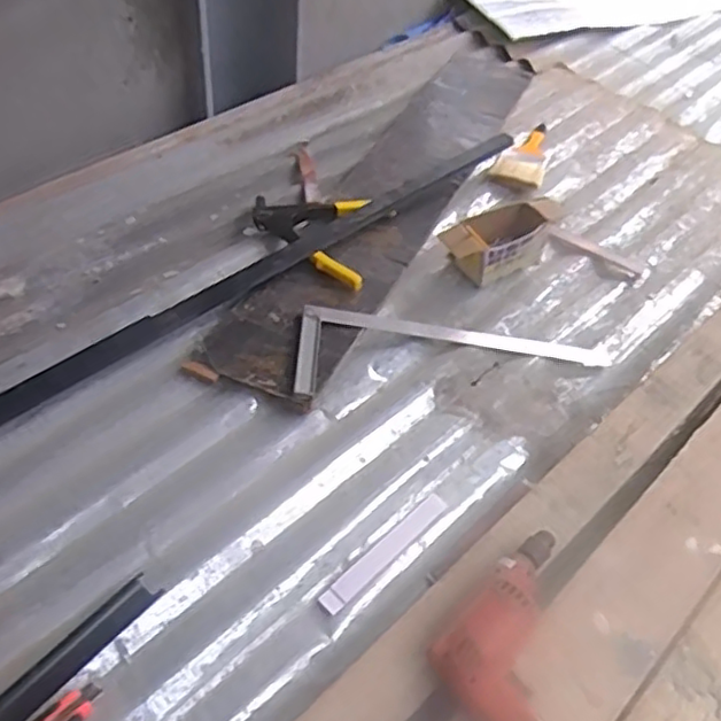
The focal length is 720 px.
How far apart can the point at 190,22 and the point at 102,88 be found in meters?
0.233

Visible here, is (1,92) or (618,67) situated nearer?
(1,92)

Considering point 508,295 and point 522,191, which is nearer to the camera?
point 508,295

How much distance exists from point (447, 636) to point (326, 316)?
54.1cm

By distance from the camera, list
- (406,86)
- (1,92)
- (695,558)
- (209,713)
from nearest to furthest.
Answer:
(209,713) → (695,558) → (1,92) → (406,86)

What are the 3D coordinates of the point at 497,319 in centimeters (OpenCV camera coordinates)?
(23.3, -6.9, 121.5)

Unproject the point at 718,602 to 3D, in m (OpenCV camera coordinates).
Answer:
(0.440, 0.297, 0.880)

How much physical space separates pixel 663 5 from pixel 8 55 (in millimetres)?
1873

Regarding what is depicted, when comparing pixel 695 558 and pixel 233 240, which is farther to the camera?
pixel 233 240

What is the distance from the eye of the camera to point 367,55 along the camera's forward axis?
5.979 feet

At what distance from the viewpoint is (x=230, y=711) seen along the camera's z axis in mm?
780

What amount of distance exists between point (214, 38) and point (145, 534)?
1110 millimetres

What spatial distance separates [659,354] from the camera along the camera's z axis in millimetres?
1246

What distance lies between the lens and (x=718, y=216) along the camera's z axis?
4.948ft

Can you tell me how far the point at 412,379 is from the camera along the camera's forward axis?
1099 millimetres

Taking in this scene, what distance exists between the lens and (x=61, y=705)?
2.410 ft

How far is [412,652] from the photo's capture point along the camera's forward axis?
0.816 m

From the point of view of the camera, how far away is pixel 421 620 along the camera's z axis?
0.838 meters

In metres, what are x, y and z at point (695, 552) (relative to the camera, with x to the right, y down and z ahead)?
(0.430, 0.247, 0.920)

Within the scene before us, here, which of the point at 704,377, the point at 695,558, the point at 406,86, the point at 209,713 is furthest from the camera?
the point at 406,86

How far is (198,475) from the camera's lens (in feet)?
3.139

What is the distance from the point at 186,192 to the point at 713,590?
3.706ft

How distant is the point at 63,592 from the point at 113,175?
0.870 meters
